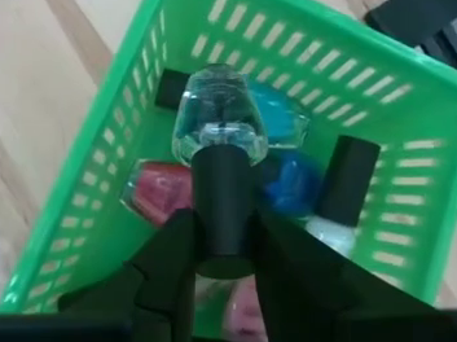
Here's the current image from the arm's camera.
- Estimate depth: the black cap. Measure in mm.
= 150
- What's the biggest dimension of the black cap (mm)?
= 31
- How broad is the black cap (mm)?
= 16
